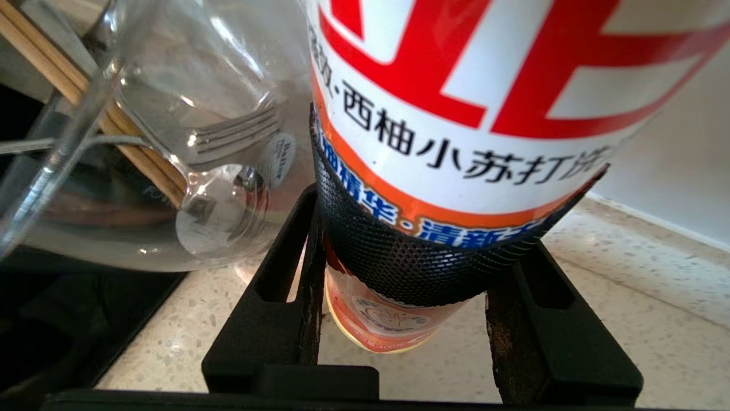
Of pixel (484, 228) and pixel (522, 359), the one with the larger depth is pixel (522, 359).
Of pixel (597, 341) and pixel (676, 225), the one with the larger depth is pixel (676, 225).
Of pixel (678, 243) and pixel (517, 308), the one with the larger depth is pixel (678, 243).
The distance between the camera and pixel (566, 230) comes out to 251 mm.
